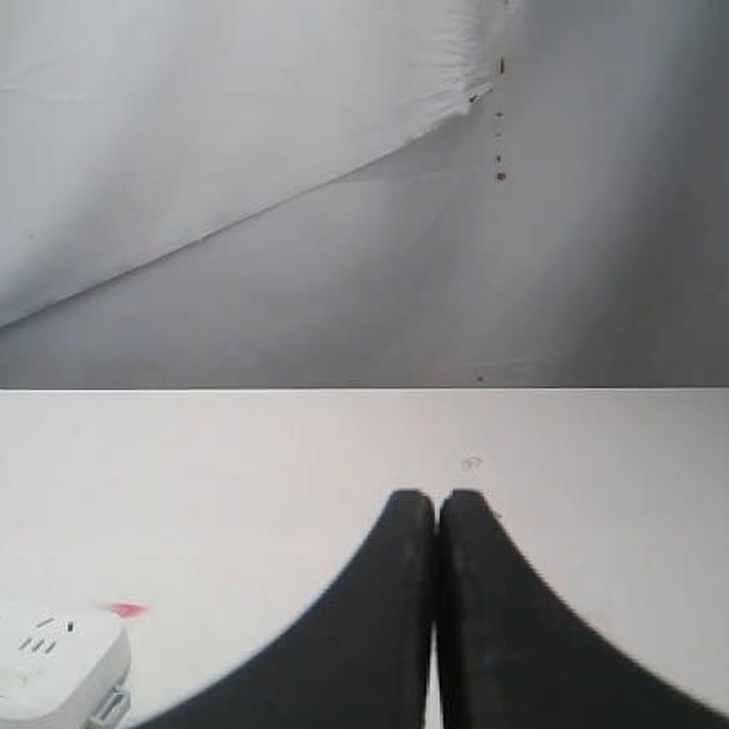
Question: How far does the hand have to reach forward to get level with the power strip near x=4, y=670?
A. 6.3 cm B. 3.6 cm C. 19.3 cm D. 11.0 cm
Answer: C

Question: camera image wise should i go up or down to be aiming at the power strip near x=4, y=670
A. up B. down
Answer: B

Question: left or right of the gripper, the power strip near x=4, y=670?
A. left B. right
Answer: A

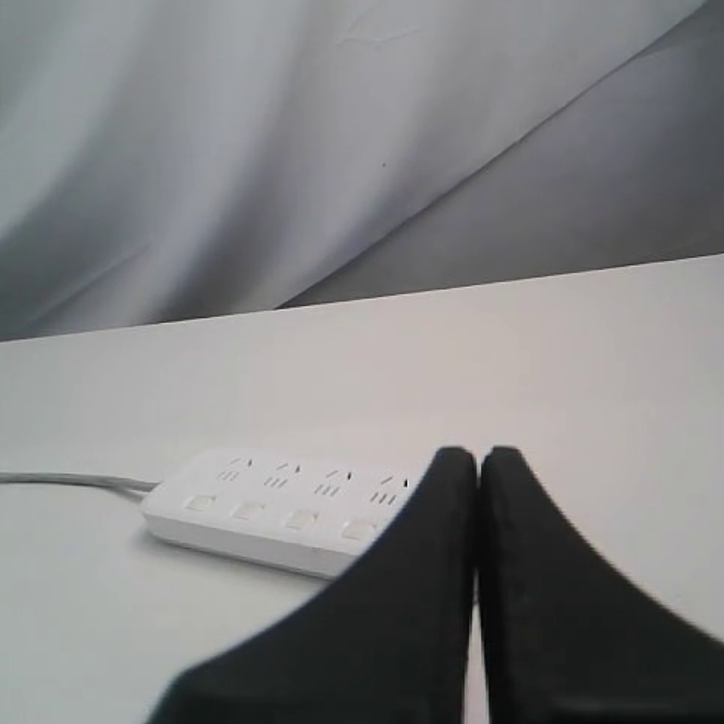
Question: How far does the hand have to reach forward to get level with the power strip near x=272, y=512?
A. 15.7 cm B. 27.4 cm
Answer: B

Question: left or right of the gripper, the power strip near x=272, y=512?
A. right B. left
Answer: B

